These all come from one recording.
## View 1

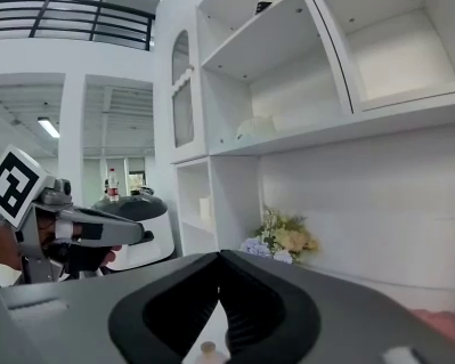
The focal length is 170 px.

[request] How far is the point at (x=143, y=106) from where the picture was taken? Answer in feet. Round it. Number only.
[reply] 9
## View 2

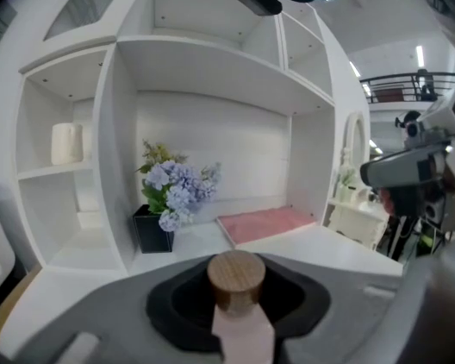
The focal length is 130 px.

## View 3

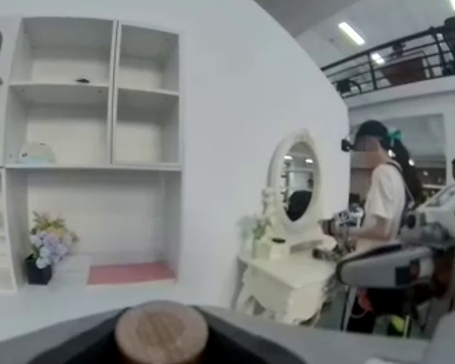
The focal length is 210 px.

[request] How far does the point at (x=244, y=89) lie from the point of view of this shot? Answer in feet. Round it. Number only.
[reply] 5
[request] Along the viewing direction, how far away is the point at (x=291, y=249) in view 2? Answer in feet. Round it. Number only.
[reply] 1
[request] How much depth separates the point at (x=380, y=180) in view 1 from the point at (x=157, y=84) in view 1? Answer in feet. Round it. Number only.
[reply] 4
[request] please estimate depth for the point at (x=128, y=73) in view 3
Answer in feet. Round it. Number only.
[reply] 3
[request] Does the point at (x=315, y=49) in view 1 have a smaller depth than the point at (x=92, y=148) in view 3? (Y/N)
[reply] Y.
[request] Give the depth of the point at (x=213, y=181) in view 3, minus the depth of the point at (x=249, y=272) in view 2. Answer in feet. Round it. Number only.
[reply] 4
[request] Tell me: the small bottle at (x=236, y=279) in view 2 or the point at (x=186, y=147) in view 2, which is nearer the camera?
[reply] small bottle at (x=236, y=279) in view 2
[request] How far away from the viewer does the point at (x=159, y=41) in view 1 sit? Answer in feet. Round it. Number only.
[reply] 5
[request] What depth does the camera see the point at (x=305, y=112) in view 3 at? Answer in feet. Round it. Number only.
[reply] 6
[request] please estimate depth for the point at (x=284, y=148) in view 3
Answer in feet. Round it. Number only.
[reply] 5
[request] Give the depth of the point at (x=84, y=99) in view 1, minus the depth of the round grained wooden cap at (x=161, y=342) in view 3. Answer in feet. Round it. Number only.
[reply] 4
